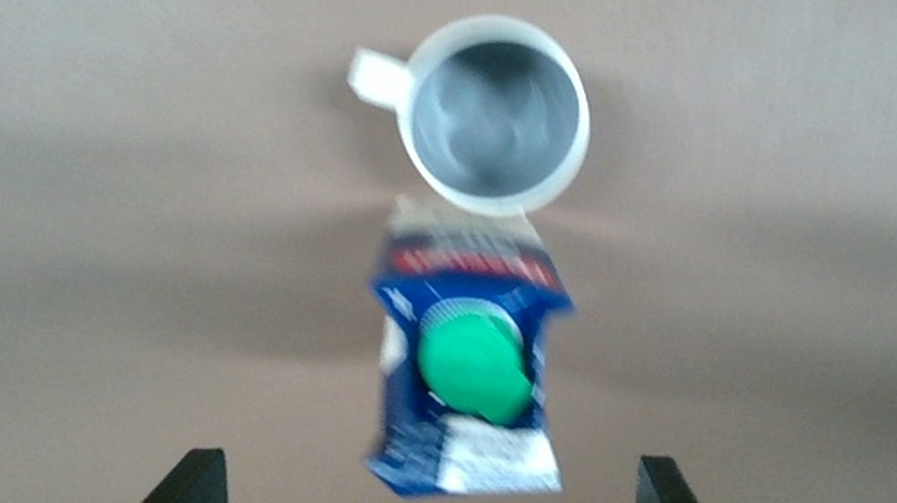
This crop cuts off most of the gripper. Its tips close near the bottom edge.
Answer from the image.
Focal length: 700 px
Can you tell how far the cup at (489, 101) is from the camera? [mm] Roughly is fine. Say it as you would aloud. Answer: Three hundred ninety-one millimetres.
The cup at (489, 101): lateral and vertical shift needed to align the TCP? [mm] Roughly is fine. Say it as you would aloud. Answer: Seventeen millimetres right; one hundred fourteen millimetres up.
What's the remaining forward stroke to the green cap at (468, 352)? [mm] Roughly is fine. Say it as you would aloud. Answer: Seventy-seven millimetres.
what's the in-plane offset to the green cap at (468, 352) from the tool tip's line
[mm] Roughly is fine. Say it as you would aloud. Answer: Seven millimetres right; thirteen millimetres up.
